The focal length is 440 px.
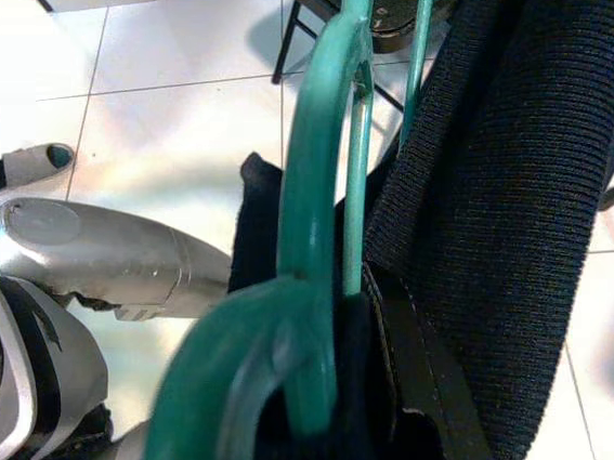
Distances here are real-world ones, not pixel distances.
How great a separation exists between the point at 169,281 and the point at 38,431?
20.6cm

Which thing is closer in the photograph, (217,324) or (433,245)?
(217,324)

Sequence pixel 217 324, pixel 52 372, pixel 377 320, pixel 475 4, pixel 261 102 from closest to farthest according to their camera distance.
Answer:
pixel 217 324 → pixel 377 320 → pixel 475 4 → pixel 52 372 → pixel 261 102

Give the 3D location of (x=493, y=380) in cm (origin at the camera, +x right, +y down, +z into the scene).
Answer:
(3.7, 3.0, 8.6)

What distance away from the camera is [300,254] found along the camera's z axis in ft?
0.20

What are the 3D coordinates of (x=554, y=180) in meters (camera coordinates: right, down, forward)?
(0.051, -0.010, 0.089)

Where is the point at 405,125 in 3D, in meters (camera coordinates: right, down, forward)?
(0.031, -0.033, 0.138)

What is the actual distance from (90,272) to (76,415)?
0.437 ft

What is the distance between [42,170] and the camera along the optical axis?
1.09 meters

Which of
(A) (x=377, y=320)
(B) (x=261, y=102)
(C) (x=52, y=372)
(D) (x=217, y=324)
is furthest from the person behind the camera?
(B) (x=261, y=102)

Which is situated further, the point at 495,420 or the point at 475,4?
the point at 475,4

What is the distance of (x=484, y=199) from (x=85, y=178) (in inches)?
45.57

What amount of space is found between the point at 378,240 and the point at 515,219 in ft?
0.10

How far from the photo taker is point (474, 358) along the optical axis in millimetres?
89

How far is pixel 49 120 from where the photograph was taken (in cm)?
115.6

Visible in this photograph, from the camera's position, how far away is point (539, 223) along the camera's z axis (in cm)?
8.8

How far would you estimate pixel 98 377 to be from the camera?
29.3 centimetres

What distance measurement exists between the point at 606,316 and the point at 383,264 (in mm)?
932

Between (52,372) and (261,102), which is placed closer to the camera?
(52,372)

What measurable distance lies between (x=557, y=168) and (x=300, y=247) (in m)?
0.06

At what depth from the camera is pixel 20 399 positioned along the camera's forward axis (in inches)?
9.13

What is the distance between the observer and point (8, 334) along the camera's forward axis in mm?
240

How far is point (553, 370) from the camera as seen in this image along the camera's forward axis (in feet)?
0.28
